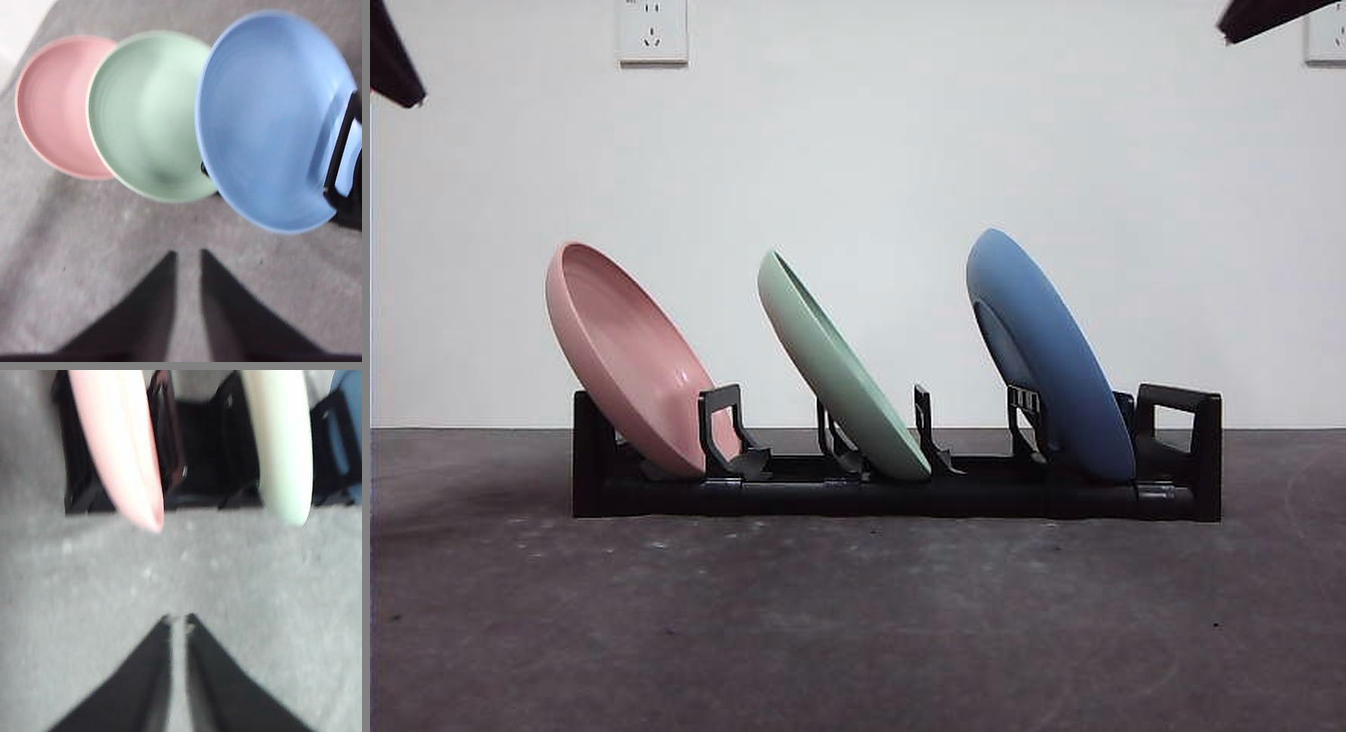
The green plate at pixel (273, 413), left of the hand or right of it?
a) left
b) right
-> b) right
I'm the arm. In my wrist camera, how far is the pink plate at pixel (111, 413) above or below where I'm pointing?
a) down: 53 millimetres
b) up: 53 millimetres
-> b) up: 53 millimetres
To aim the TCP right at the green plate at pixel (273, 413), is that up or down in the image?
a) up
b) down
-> a) up
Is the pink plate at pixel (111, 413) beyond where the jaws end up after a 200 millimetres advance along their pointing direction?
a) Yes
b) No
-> b) No
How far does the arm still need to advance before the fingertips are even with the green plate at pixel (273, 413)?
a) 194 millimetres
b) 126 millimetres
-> a) 194 millimetres
